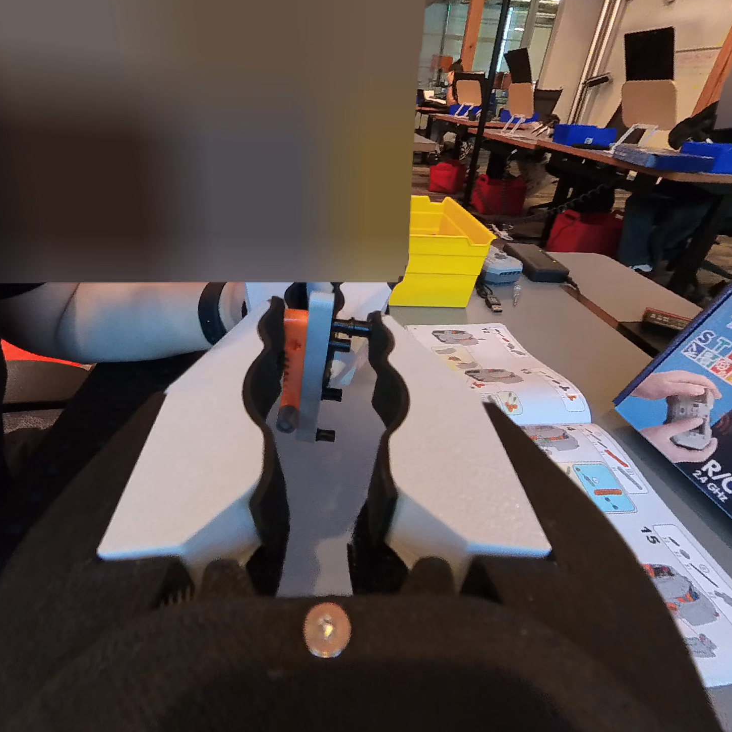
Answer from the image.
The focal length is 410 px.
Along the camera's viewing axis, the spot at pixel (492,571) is 6.4 cm out.
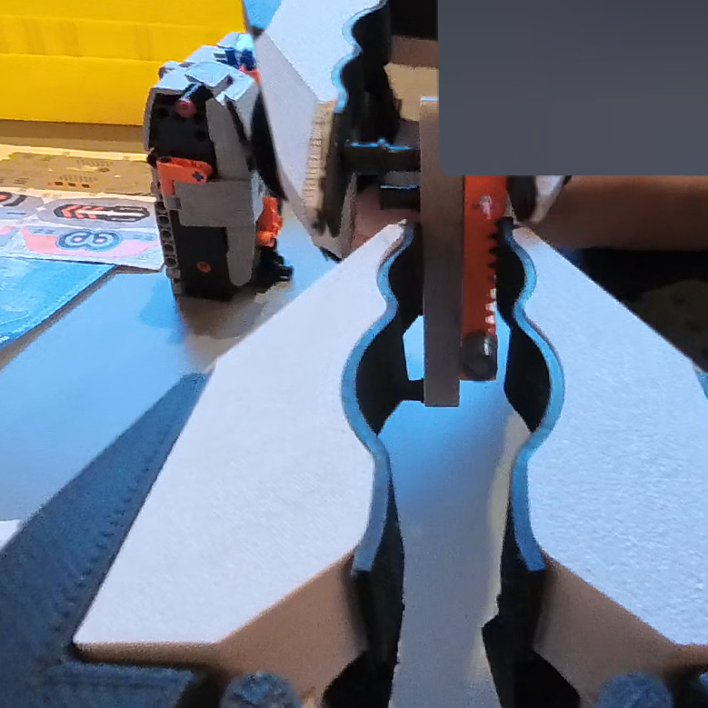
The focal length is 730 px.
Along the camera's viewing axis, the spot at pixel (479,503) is 29.3 cm out.
